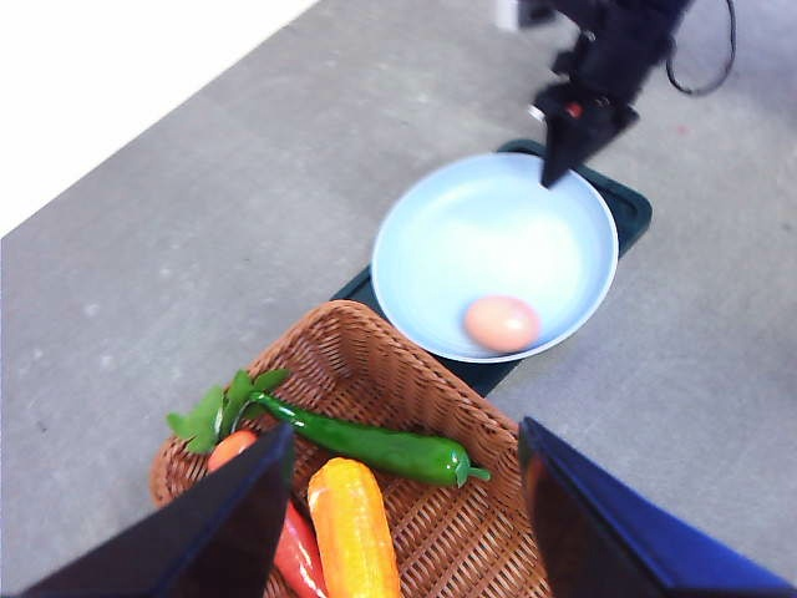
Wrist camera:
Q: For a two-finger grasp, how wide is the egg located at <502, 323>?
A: 5.9 centimeters
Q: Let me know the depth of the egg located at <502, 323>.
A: 44.1 centimeters
